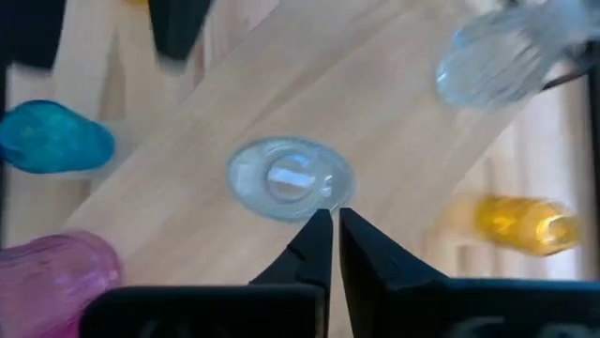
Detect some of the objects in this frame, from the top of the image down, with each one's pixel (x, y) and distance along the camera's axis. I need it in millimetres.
- blue glass: [37, 136]; 276 mm
- clear glass bowl: [287, 178]; 227 mm
- yellow glass: [532, 226]; 300 mm
- pink glass: [47, 283]; 161 mm

